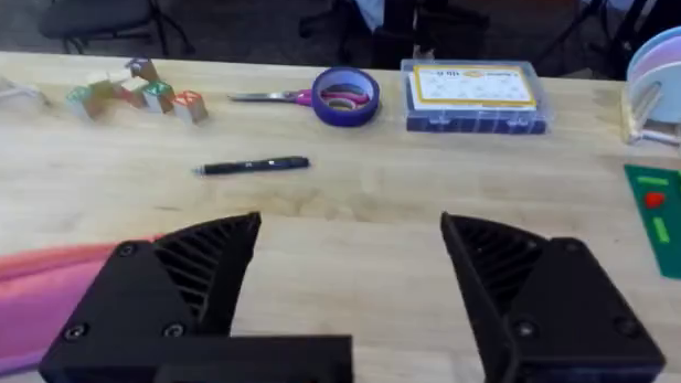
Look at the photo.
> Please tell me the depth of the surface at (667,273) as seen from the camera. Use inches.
~16.0 inches
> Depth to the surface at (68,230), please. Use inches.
~17.8 inches
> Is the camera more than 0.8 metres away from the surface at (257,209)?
No
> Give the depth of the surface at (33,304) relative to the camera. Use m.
~0.317 metres
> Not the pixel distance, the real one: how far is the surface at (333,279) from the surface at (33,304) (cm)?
~24.8 centimetres
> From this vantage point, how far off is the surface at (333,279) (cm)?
~40.8 centimetres
